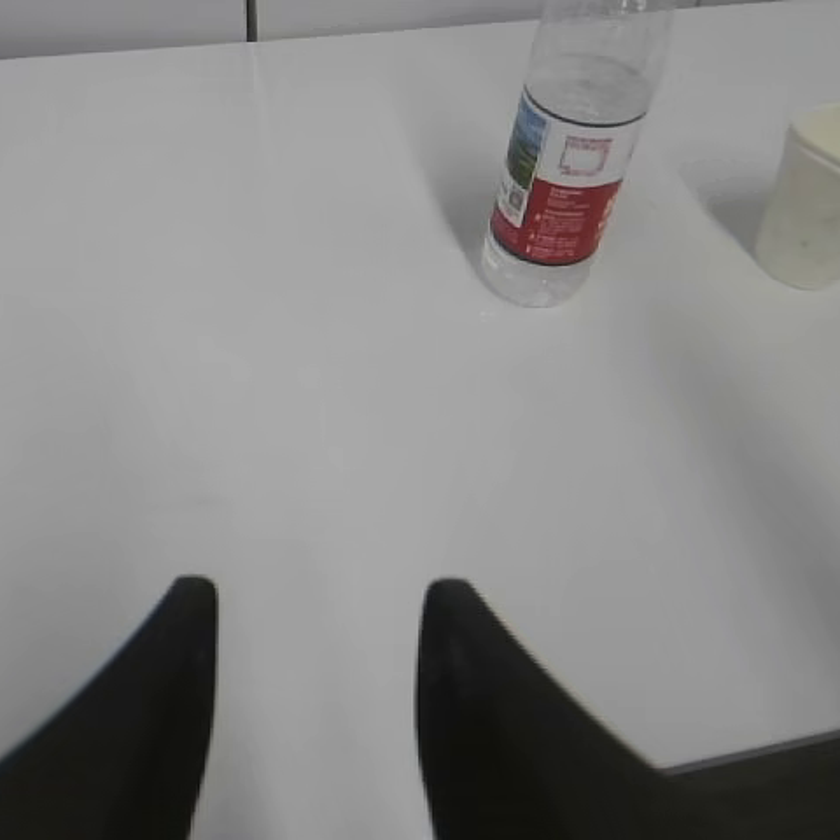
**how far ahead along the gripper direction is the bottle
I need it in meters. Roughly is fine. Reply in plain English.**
Still 0.33 meters.

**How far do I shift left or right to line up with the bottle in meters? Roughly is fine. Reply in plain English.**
0.12 meters to the right or so.

